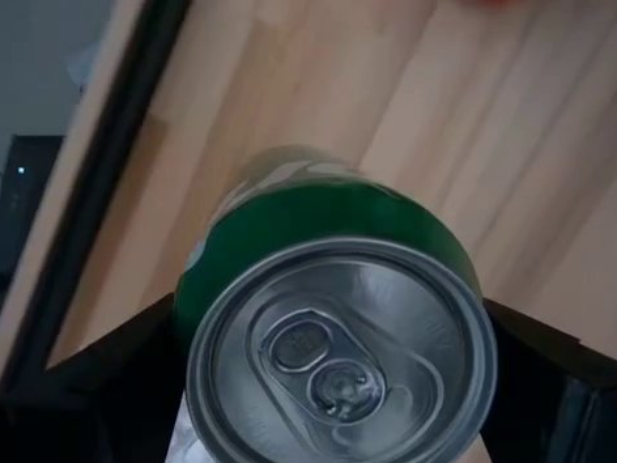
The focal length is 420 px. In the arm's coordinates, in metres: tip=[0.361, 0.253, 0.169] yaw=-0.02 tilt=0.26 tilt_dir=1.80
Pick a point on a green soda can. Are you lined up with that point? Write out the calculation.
Green soda can: at (340, 343)
Going straight down, the gripper lands at: (310, 313)
Gap right in the picture ≈ 0.005 m
Gap up in the picture ≈ 0.002 m
Picture right, in the arm's axes = (cos(yaw), sin(yaw)) = (cos(-0.02), sin(-0.02)) = (1.000, -0.020)
Picture up, in the arm's axes = (-sin(yaw), cos(yaw)) = (0.020, 1.000)
Move = gap right × picture right + gap up × picture up = 0.005 × (1.000, -0.020) + 0.002 × (0.020, 1.000) = (0.005, 0.002) m
New position = tip + move = (0.361, 0.253) + (0.005, 0.002) = (0.366, 0.255) m
Length of the move = √(0.005² + 0.002²) = 0.005 m
Lined up (within 0.02 m)? 0.005 < 0.02, so yes
